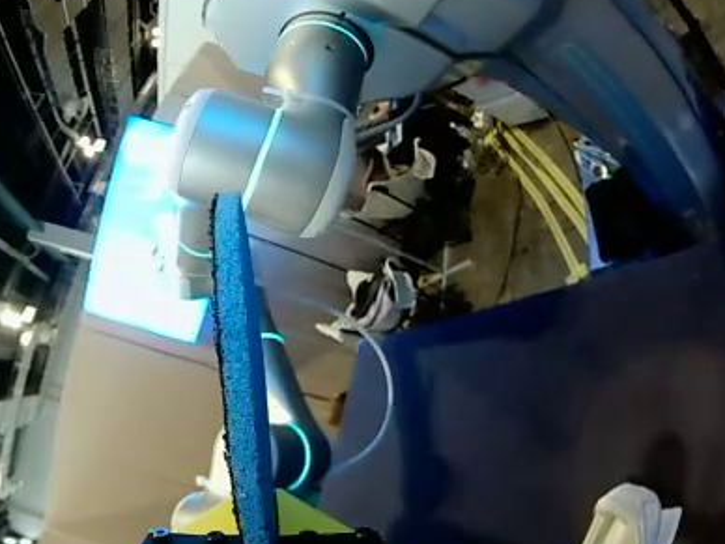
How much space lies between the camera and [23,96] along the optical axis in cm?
357.6

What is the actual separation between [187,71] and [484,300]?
2371 mm

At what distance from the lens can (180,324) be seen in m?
1.88

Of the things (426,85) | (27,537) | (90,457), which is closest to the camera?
(426,85)

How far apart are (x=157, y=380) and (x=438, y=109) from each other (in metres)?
2.43

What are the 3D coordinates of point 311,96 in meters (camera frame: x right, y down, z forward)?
(-0.045, -0.190, 0.395)

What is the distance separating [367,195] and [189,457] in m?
1.85

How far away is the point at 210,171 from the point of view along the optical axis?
331 mm

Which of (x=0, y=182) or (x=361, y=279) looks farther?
(x=0, y=182)

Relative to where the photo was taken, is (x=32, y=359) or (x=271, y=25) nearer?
(x=271, y=25)

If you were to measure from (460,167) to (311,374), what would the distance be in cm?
158.8

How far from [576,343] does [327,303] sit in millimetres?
1910

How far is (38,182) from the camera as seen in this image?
4.59m

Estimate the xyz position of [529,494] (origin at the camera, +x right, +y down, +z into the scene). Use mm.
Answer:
(251, 285, 451)

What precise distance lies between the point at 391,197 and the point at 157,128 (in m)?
1.20

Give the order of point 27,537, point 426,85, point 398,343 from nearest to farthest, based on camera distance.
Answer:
point 426,85 < point 398,343 < point 27,537

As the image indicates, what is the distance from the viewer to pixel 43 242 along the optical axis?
4719 millimetres

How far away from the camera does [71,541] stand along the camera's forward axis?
5.339 ft

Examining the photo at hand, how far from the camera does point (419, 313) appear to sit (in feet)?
7.65

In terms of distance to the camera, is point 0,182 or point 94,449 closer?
point 94,449

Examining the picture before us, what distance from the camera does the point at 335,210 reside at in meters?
0.39

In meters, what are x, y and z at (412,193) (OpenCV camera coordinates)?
(0.287, -0.439, 2.180)

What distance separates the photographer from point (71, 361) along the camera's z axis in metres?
1.81
